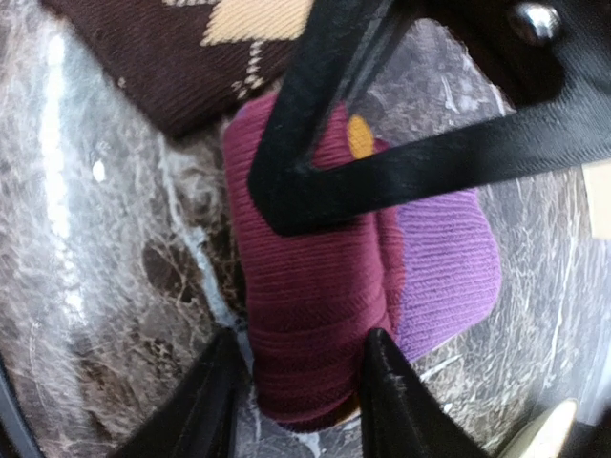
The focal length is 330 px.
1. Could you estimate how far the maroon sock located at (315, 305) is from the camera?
It's about 7.4 centimeters away.
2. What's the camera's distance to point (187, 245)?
Looks like 8.7 centimeters.
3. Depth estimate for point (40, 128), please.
Looks like 6.7 centimeters.
